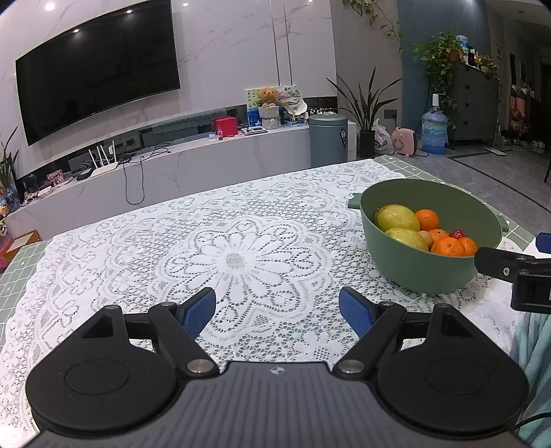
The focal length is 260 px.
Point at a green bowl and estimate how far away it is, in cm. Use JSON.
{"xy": [416, 270], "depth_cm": 23.4}
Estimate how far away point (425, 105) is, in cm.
215.0
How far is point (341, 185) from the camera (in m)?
0.547
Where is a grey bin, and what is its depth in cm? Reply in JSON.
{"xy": [328, 129], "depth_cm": 146.4}
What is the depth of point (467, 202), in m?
0.307
